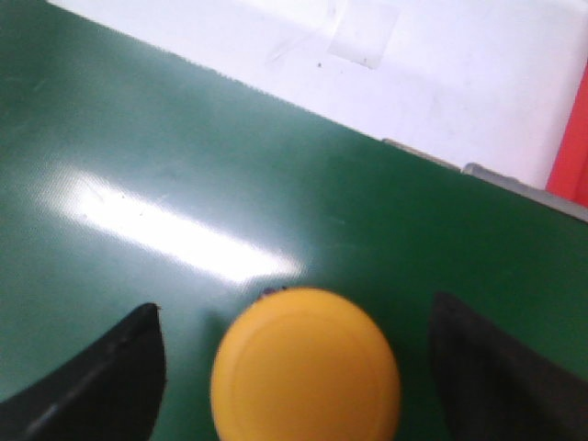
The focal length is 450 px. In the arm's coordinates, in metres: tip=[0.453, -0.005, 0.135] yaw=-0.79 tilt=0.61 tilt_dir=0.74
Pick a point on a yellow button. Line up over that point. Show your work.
Yellow button: pixel (305, 371)
Going straight down, the gripper lands at: (302, 334)
Offset right in the image: about 0.000 m
Offset up in the image: about -0.008 m
Image right, in the arm's axes = (cos(yaw), sin(yaw)) = (cos(-0.79), sin(-0.79)) = (0.704, -0.710)
Image up, in the arm's axes = (-sin(yaw), cos(yaw)) = (0.710, 0.704)
Move = offset right * image right + offset up * image up = 0.000 * (0.704, -0.710) + (-0.008) * (0.710, 0.704) = (-0.006, -0.006) m
Goal = tip + move = (0.453, -0.005) + (-0.006, -0.006) = (0.447, -0.011) m
Distance to move = sqrt((-0.006)^2 + (-0.006)^2) = 0.008 m
Already lined up (within 0.02 m)? 0.008 < 0.02, so yes
